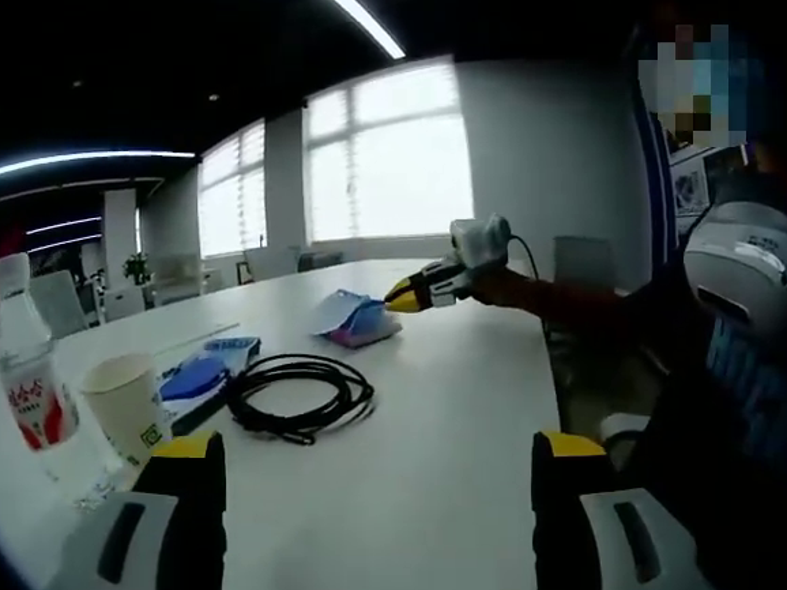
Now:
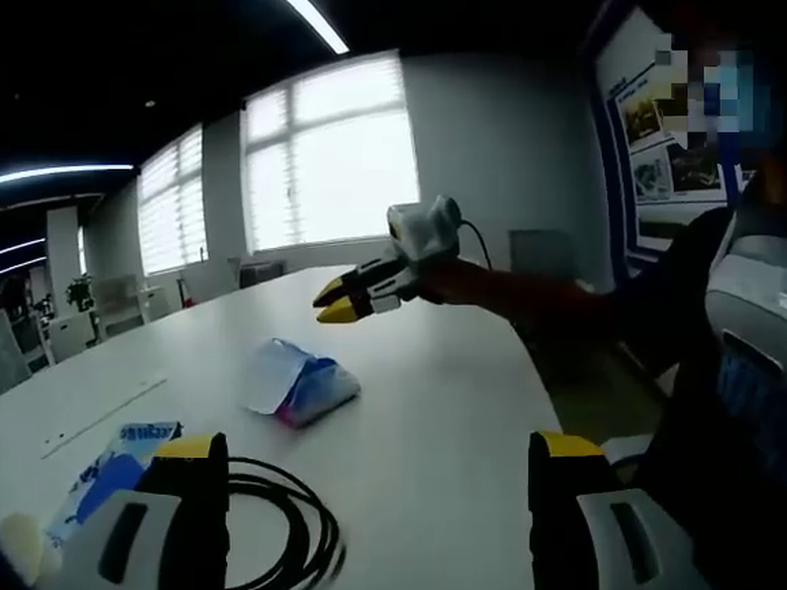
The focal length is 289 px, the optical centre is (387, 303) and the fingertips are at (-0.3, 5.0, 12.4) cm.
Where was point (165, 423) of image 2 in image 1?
[248, 337]
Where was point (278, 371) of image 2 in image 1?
[339, 308]
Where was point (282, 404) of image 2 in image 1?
[341, 326]
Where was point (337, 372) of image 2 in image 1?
[384, 311]
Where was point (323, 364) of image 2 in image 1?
[375, 303]
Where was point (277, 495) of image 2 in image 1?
[331, 377]
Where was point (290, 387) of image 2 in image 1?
[349, 316]
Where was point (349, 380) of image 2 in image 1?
[393, 319]
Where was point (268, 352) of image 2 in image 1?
[331, 299]
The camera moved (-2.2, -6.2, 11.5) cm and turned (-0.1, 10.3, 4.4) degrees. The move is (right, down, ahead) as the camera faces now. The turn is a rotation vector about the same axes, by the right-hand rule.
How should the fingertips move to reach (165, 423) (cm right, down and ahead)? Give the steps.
Same point in image 1: (248, 337)
Lens distortion: too large to triangulate
Depth by eye ≈ 22.1 cm
Right of the camera ≈ -23.8 cm
Down from the camera ≈ 12.8 cm
Offset = (right, down, depth) - fingertips = (-23.8, 12.8, 22.1) - (-0.3, 5.0, 12.4) = (-23.5, 7.8, 9.7) cm
Between the fingers? no
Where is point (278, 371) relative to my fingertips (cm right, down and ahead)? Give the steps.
Same point in image 1: (339, 308)
Lens distortion: too large to triangulate
Depth by eye ≈ 30.3 cm
Right of the camera ≈ -12.3 cm
Down from the camera ≈ 7.7 cm
Offset = (right, down, depth) - fingertips = (-12.3, 7.7, 30.3) - (-0.3, 5.0, 12.4) = (-12.0, 2.7, 17.9) cm
Between the fingers? no
